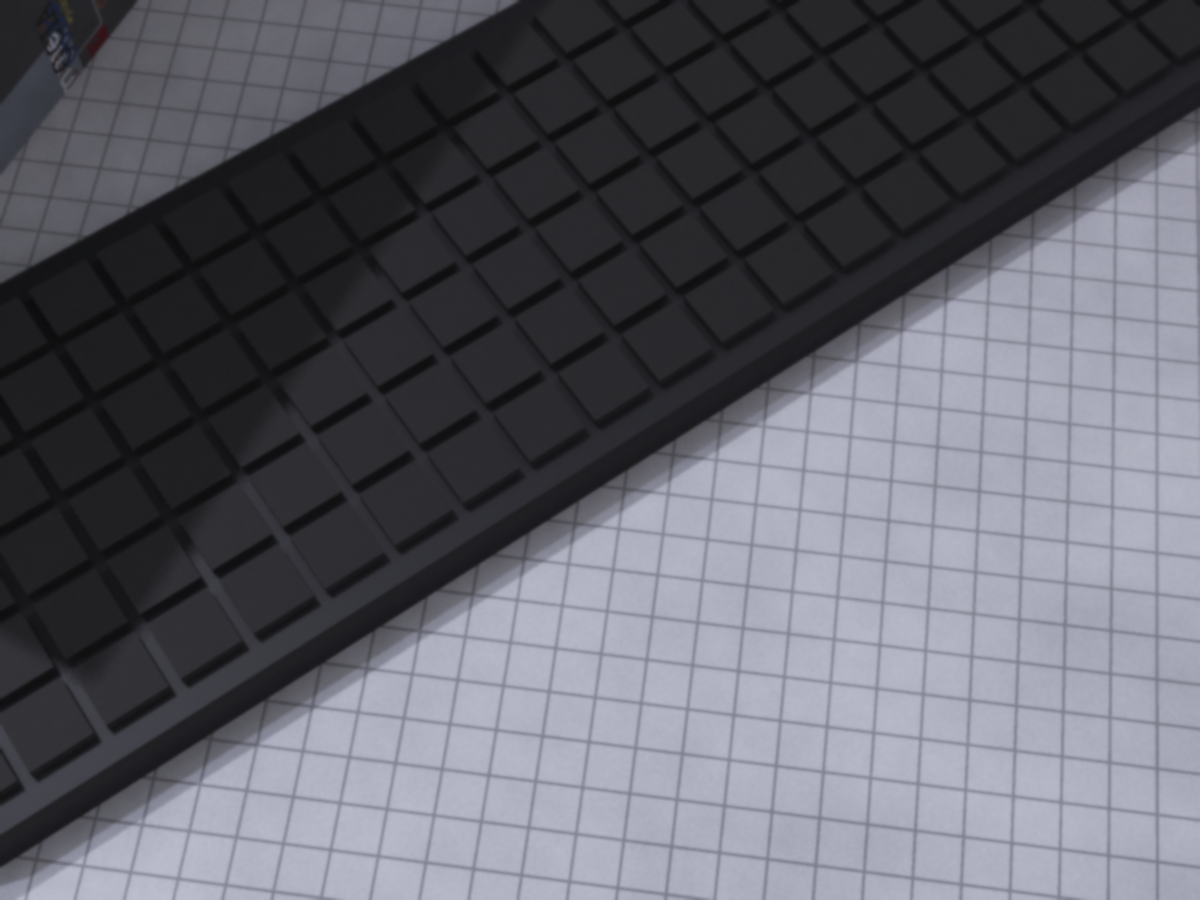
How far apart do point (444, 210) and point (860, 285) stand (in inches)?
4.22

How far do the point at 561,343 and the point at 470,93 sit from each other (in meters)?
0.080

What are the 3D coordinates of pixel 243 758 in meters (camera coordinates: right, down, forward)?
(-0.082, 0.071, 0.426)

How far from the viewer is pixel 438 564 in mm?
433

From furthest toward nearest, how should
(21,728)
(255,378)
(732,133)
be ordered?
(732,133) > (255,378) > (21,728)

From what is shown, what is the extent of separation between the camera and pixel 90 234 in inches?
18.68

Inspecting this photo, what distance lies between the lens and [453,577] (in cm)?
44.2

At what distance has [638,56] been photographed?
0.494 meters

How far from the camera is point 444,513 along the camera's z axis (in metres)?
0.435

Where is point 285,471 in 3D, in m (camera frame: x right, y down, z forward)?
(-0.075, 0.005, 0.440)

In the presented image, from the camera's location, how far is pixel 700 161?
0.479 metres

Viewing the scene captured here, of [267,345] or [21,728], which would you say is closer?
[21,728]

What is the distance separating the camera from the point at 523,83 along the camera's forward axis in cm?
49.4

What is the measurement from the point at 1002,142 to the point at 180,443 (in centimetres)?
22.3

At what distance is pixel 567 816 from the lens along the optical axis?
420 mm

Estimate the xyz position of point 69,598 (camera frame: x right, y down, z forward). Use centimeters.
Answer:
(-12.2, 3.4, 42.5)

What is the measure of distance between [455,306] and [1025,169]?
0.502 ft

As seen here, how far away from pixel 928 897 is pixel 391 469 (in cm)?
15.9

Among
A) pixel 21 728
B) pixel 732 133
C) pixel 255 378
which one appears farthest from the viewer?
pixel 732 133

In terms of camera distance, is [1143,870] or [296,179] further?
[296,179]

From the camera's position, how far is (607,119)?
48.5cm

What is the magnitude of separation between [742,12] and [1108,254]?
117 mm
